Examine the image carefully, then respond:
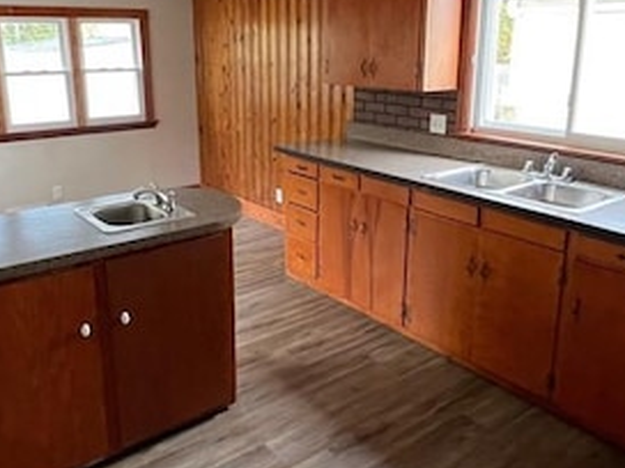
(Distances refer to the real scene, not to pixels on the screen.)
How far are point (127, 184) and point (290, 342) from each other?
3283 mm

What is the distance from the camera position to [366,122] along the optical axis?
3.91 meters

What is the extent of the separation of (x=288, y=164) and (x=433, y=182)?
120 cm

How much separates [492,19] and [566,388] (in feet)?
6.40

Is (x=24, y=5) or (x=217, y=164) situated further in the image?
(x=217, y=164)

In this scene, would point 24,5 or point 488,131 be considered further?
point 24,5

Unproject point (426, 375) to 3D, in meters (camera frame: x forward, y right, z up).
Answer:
(2.97, 0.55, -0.67)

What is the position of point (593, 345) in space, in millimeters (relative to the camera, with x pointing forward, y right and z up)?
(2415, 1107, -425)

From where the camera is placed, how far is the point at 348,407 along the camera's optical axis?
2.72m

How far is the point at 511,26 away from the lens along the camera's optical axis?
315 cm

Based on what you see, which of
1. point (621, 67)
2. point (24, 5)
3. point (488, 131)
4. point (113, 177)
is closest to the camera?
point (621, 67)

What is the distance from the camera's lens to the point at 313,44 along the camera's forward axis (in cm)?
433

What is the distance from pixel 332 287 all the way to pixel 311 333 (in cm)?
45

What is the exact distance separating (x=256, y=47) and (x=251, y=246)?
1717 mm

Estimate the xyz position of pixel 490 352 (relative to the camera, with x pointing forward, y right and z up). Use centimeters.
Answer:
(285, 83, -54)

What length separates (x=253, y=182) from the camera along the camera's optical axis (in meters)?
5.42

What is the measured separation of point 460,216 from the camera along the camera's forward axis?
2800 millimetres

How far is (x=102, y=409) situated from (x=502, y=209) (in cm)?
182

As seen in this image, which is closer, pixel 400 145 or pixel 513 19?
pixel 513 19

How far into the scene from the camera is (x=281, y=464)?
237cm

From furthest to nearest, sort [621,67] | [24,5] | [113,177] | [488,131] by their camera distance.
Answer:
[113,177] > [24,5] > [488,131] > [621,67]

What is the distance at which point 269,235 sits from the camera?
5015 mm

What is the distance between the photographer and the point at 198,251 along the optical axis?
7.66ft
